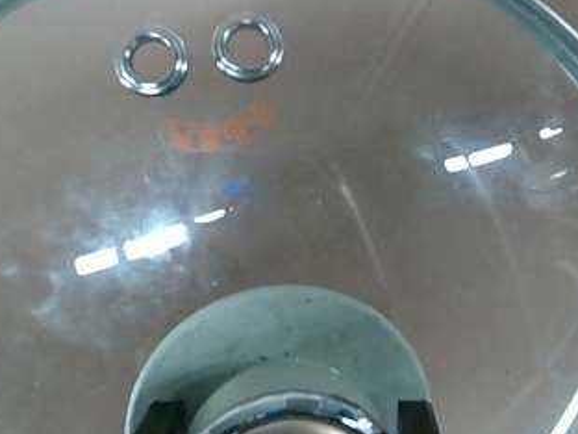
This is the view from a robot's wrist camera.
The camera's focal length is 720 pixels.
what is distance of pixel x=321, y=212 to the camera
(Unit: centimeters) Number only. 22.4
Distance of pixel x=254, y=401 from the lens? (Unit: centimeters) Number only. 14.4
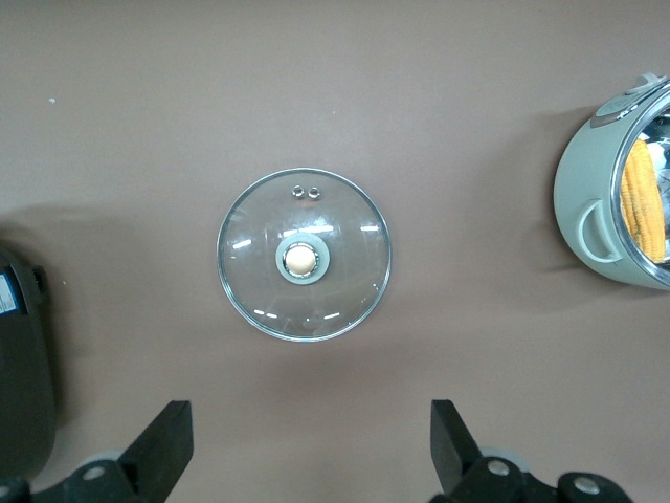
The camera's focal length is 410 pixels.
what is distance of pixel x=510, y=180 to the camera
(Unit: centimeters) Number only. 55.5
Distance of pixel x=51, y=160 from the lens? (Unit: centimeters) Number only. 54.3
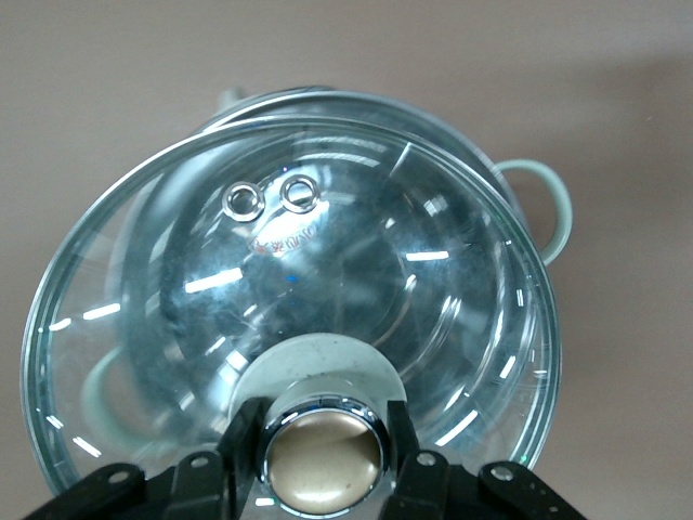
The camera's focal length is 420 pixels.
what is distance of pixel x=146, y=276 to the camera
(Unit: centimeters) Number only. 19.6
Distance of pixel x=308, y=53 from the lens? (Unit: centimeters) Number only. 33.4
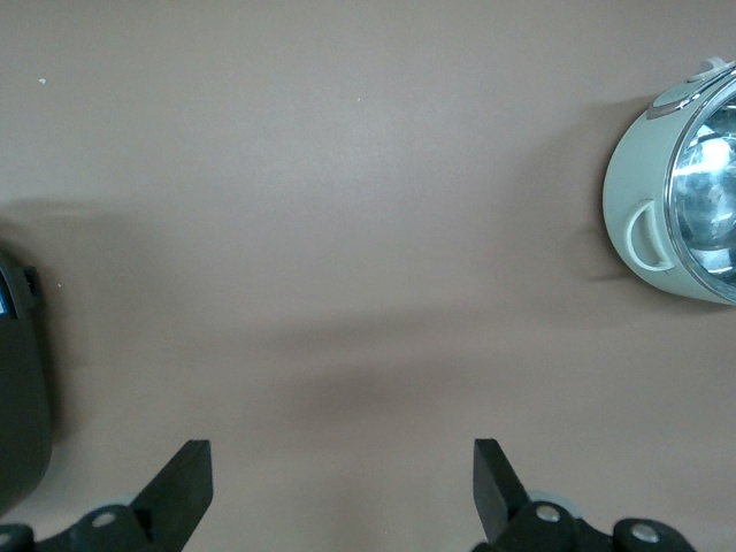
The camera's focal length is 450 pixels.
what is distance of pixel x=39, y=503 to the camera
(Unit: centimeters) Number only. 60.3
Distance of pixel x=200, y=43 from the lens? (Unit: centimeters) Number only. 51.9
